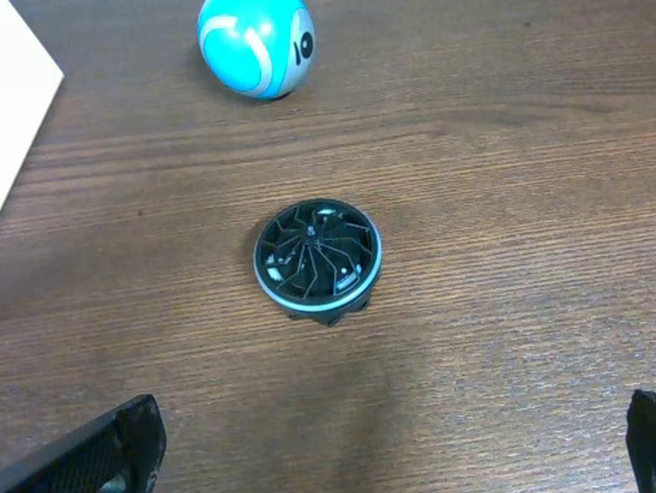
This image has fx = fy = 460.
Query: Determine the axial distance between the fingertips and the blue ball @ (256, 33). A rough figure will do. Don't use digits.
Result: seventeen centimetres
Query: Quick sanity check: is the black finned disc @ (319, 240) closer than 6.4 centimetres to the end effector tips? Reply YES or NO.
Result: NO
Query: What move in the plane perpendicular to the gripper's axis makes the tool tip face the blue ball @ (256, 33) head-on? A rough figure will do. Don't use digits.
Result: six centimetres left and eight centimetres up
